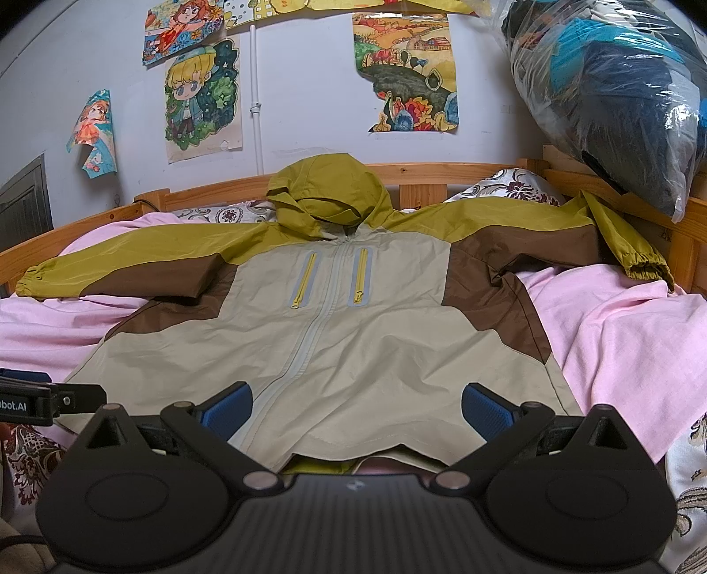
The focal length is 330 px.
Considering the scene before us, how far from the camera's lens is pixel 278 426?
0.826 feet

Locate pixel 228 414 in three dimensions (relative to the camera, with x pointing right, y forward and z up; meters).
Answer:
(-0.045, 0.104, -0.038)

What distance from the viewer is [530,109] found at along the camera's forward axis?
542mm

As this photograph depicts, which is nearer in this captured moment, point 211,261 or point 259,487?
point 259,487

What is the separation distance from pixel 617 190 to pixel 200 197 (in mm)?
929

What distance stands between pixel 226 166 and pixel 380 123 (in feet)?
1.445

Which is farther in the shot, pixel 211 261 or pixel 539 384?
pixel 211 261

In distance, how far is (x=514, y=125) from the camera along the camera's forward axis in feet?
2.366

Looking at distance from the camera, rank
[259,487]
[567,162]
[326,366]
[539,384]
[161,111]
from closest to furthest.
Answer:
[259,487] < [539,384] < [326,366] < [567,162] < [161,111]

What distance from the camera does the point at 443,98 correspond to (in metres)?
0.712

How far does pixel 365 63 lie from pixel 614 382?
2.830 feet

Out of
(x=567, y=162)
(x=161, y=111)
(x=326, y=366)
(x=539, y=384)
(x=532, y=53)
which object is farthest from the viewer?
(x=161, y=111)

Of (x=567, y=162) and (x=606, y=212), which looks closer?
(x=606, y=212)

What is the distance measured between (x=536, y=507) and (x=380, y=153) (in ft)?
2.821

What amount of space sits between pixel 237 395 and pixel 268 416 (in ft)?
0.551

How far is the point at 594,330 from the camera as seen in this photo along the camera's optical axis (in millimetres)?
271

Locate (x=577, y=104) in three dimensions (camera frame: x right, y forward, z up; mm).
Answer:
(339, 348, 310)

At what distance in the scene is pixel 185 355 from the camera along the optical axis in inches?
14.09

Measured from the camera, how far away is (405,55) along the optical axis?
66.6 cm

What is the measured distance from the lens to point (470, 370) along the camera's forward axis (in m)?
0.294

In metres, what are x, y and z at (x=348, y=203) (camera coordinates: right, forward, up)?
(-0.018, 0.658, 0.210)

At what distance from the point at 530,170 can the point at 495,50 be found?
1.204 feet

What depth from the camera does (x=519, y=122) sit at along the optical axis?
0.715m
